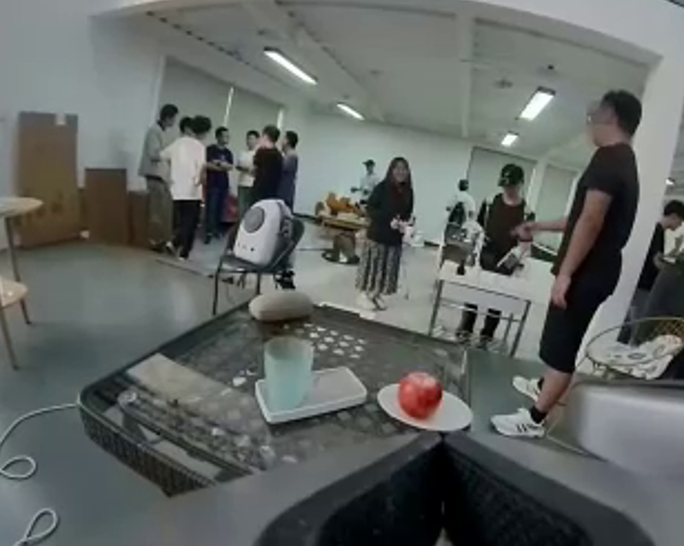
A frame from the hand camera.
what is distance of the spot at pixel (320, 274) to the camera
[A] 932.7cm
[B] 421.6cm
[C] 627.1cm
[B]

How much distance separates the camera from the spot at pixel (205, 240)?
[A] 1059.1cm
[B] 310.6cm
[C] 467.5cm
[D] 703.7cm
[C]

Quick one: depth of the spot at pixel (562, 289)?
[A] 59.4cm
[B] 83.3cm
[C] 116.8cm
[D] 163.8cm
[C]

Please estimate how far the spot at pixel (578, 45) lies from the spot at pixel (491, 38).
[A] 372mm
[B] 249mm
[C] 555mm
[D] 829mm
[D]

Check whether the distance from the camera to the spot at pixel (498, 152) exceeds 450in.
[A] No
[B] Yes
[A]

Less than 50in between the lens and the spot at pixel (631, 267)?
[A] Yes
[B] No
[B]

